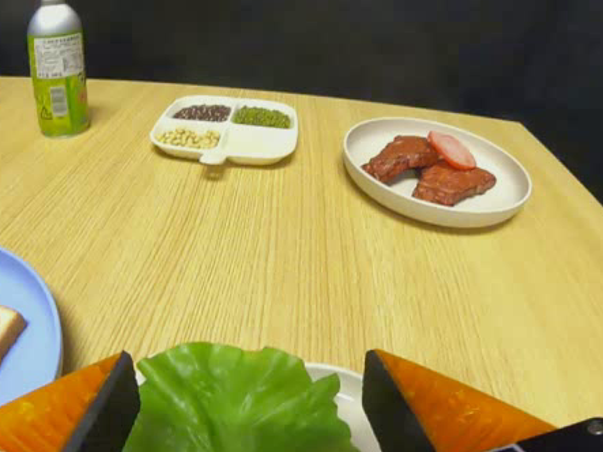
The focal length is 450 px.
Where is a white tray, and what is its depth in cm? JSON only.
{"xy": [249, 144], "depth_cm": 46.3}
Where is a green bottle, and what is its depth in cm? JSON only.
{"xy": [56, 29], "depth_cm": 41.8}
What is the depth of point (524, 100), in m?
0.659
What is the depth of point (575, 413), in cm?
18.0
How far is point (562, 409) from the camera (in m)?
0.185
